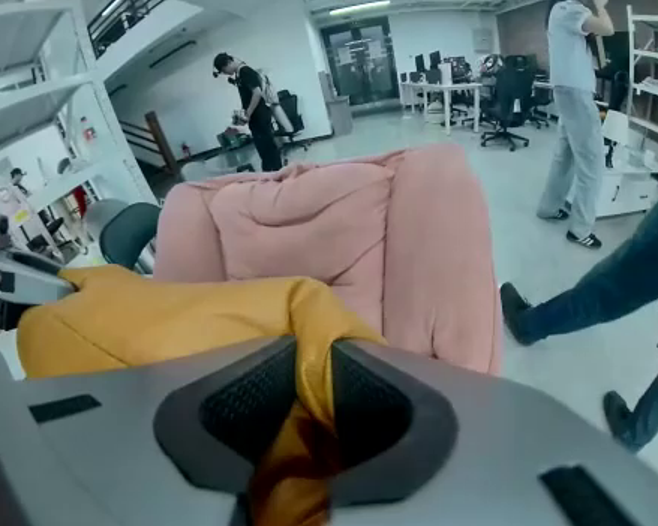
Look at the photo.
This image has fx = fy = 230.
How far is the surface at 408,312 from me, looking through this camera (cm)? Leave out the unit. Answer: 33.3
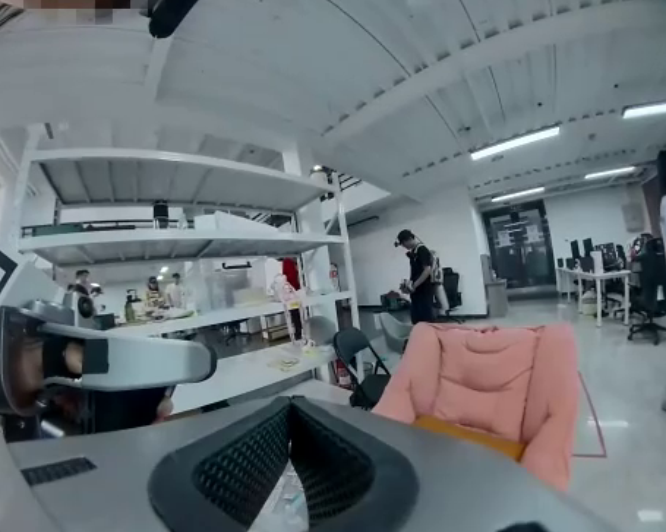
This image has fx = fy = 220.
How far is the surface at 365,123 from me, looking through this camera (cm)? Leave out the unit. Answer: 219.0
